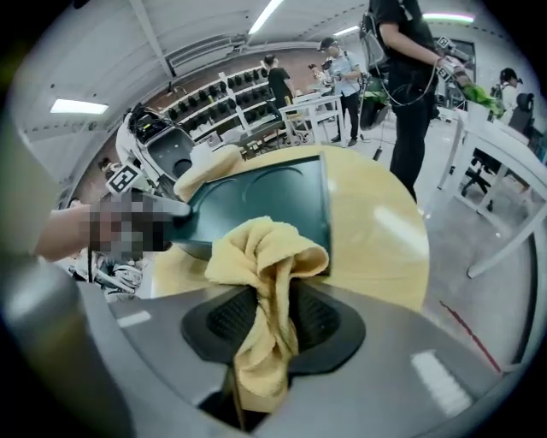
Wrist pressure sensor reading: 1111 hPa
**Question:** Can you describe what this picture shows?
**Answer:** A wide-angle view of a busy indoor workspace, with a yellow cloth and a dark green tray over a round yellow table and several people standing in the background.

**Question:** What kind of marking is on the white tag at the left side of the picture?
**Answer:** a black-and-white square code pattern

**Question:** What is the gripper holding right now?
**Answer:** The gripper is holding a yellow cloth between its two black fingertips.

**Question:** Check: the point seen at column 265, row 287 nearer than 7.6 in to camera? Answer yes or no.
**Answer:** yes

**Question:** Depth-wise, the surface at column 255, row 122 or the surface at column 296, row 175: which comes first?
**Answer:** the surface at column 296, row 175

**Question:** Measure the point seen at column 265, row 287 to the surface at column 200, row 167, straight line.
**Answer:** approx 13.7 in

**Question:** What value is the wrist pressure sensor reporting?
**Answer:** The wrist pressure sensor is reporting 1111 hPa.

